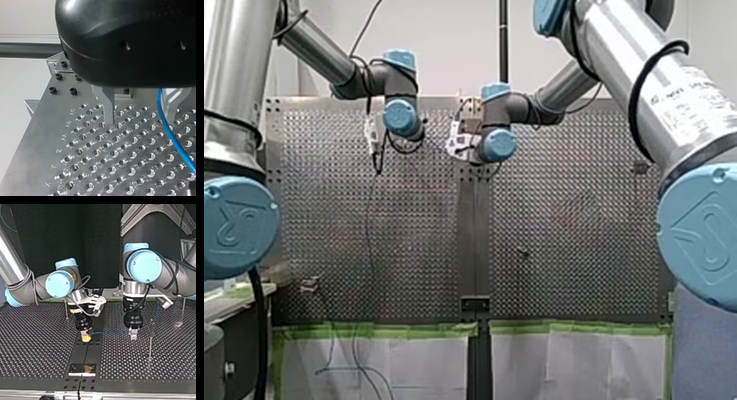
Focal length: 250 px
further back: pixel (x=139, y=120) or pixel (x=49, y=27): pixel (x=49, y=27)
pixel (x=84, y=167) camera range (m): 0.264
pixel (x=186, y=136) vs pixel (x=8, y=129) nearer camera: pixel (x=186, y=136)
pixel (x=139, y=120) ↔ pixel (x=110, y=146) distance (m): 0.051
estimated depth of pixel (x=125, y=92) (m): 0.334
